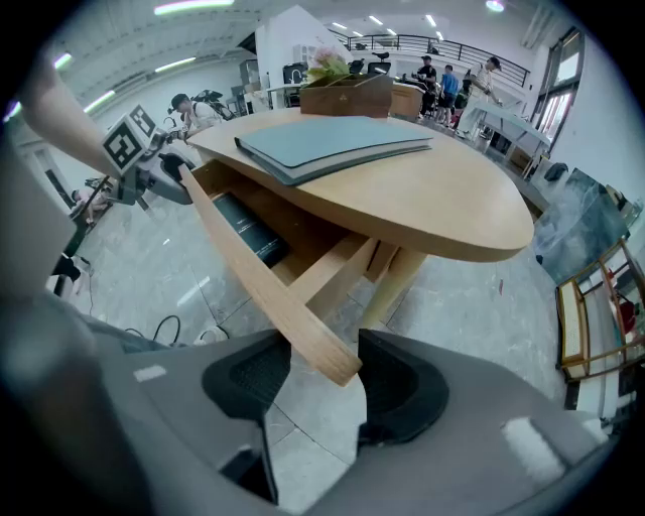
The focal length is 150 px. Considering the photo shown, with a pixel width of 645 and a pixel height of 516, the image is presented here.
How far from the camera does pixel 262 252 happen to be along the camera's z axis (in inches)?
5.50

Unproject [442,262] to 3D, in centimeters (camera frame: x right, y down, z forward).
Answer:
(52.2, 2.8, 57.3)

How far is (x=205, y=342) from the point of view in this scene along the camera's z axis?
35.0 centimetres

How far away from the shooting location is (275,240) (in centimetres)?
14.6

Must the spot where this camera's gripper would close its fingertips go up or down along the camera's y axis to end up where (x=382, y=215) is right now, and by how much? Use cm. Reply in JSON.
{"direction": "up", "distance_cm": 7.3}

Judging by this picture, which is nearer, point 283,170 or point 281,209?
point 283,170

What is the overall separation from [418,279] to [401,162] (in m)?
0.54

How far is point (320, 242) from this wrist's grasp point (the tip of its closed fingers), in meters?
0.09

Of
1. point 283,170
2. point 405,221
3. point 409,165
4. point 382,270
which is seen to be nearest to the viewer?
point 405,221

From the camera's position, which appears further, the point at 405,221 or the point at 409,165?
the point at 409,165

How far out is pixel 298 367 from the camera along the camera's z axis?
375 millimetres

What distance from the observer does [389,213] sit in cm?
7.2

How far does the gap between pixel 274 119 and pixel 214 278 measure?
0.59 meters

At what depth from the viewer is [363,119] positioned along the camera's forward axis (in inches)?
7.23

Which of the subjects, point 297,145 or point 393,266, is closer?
point 297,145

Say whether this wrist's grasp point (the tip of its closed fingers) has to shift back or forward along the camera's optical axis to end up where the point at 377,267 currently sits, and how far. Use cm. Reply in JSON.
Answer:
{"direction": "forward", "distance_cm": 6.1}

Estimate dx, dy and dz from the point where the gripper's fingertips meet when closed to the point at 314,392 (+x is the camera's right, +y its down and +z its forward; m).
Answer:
(-0.020, 0.324, 0.229)

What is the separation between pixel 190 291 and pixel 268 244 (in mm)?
626

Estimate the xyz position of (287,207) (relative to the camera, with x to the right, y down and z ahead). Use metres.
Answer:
(-0.049, -0.065, 0.193)

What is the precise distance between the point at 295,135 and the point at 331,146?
0.05m

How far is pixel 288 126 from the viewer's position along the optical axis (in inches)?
5.90

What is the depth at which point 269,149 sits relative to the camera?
98 millimetres

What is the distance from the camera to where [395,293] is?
0.690ft

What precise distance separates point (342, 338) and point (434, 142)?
0.52m

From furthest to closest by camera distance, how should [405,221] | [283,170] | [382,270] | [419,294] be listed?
[419,294] > [382,270] > [283,170] > [405,221]

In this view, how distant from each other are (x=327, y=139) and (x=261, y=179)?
0.07 metres

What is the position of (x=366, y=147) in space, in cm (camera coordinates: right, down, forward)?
(3.2, -8.5, 10.1)
